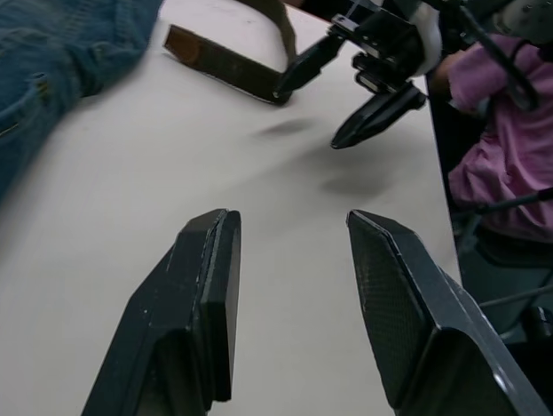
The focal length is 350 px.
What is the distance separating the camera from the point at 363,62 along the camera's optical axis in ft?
1.00

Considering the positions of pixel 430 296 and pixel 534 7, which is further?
pixel 534 7

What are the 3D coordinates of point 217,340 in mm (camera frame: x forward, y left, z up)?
(62, 10, -24)

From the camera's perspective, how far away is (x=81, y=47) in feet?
0.85

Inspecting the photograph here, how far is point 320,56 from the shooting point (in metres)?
0.32

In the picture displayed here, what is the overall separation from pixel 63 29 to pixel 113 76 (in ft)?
0.15

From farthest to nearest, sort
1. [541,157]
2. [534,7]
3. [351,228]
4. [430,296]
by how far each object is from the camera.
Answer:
1. [541,157]
2. [534,7]
3. [351,228]
4. [430,296]

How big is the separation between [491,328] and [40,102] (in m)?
0.26

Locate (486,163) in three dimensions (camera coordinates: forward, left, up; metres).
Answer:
(0.931, -0.565, 0.121)

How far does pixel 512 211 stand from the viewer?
2.867ft

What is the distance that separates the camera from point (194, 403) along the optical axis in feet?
0.20

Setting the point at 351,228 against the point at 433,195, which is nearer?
the point at 351,228

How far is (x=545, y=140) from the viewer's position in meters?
0.86

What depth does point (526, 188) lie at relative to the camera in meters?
0.88

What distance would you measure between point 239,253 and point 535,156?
41.26 inches

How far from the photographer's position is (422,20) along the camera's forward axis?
0.27 meters

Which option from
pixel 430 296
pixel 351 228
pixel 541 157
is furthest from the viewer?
pixel 541 157

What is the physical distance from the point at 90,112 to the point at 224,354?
0.889 feet

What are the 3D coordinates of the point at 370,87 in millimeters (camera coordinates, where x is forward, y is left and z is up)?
(308, -83, 107)

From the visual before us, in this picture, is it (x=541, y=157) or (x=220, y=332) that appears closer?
(x=220, y=332)

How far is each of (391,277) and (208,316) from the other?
3.6 cm

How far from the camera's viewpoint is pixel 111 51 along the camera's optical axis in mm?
284

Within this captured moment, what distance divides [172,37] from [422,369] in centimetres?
36.4
